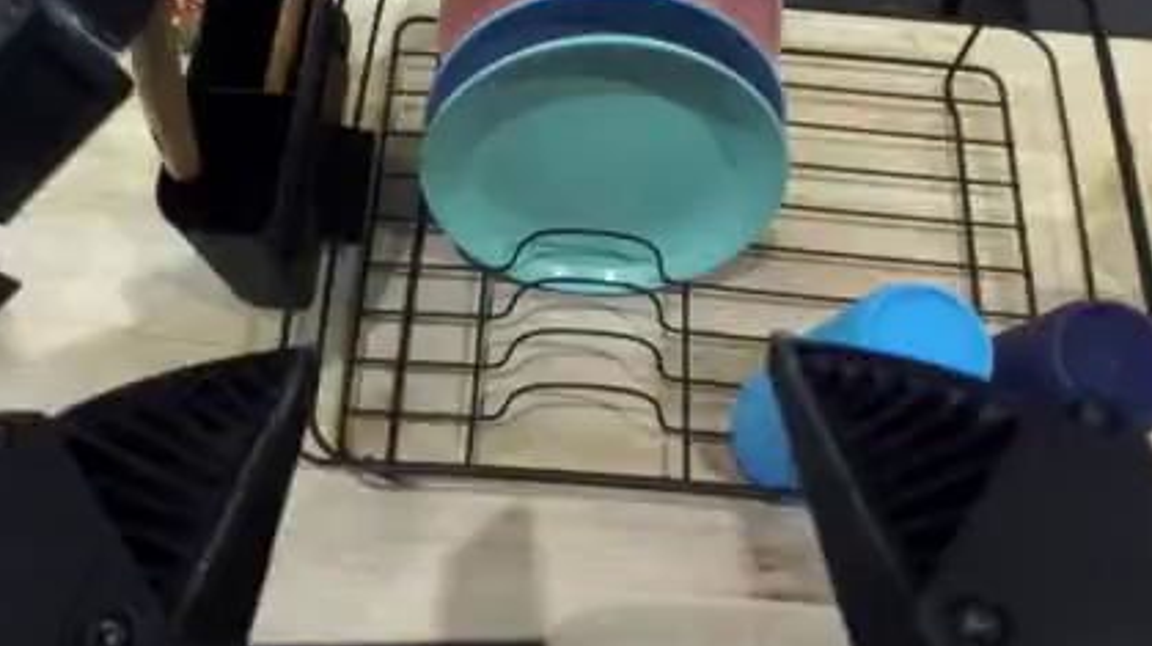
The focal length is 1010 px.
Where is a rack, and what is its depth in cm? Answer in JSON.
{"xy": [1013, 149], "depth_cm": 59.2}
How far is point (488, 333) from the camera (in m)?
0.541
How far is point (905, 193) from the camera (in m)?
0.586
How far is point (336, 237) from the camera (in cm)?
53.3
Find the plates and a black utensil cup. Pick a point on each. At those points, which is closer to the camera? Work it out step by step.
Plates: at (600, 75), depth ≈ 45.5 cm
Black utensil cup: at (257, 160), depth ≈ 50.5 cm
Compare the depths: 45.5 < 50.5
Closer to the camera: plates
